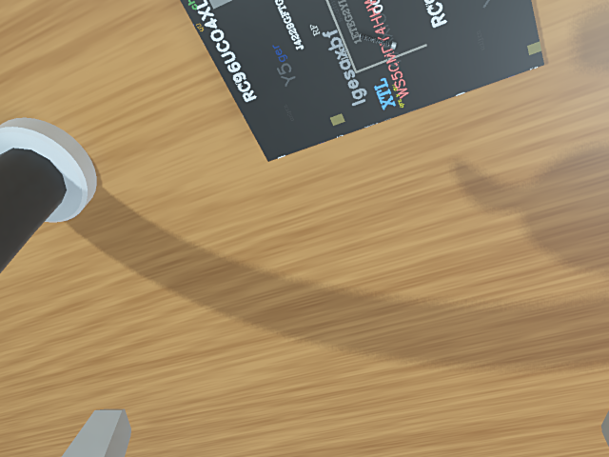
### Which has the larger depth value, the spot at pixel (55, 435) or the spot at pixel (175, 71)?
spot at pixel (55, 435)

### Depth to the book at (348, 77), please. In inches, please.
13.7

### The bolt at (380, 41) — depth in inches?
12.9

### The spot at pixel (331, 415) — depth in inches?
24.1

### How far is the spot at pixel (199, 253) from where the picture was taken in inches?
19.4

